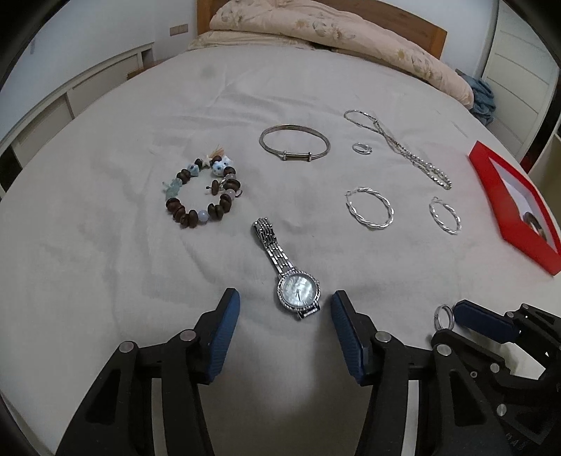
How far away does the spot near [370, 209] sit from the point where this was shot (cm)? Roughly is fine. Tell me briefly. -> 15 cm, roughly.
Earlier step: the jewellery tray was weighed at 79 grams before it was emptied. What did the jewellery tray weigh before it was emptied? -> The jewellery tray weighed 79 grams.
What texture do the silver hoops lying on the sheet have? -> They have a twisted, rope-like texture.
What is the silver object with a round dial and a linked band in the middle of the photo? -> It is a wristwatch.
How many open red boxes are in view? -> There is one open red box.
Can you tell how far the spot near [444, 215] is from the camera (cm)? Roughly is fine. Tell me briefly. -> Roughly 16 cm from the viewpoint.
